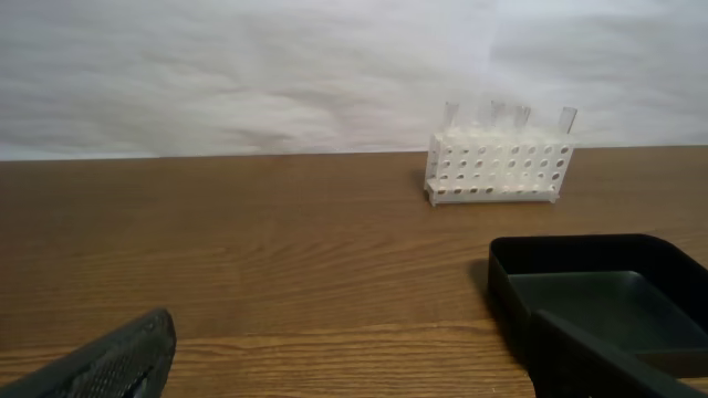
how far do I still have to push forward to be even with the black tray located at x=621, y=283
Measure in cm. about 22.9 centimeters
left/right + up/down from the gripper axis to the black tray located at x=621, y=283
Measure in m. right by 0.262 meters / down by 0.161 meters
